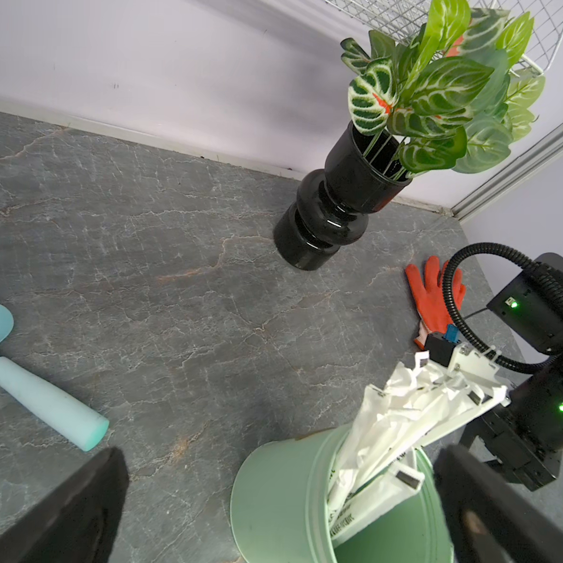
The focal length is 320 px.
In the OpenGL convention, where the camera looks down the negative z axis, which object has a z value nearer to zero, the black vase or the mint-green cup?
the mint-green cup

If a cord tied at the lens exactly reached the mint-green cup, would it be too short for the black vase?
yes

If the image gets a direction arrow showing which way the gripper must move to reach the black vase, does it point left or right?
right

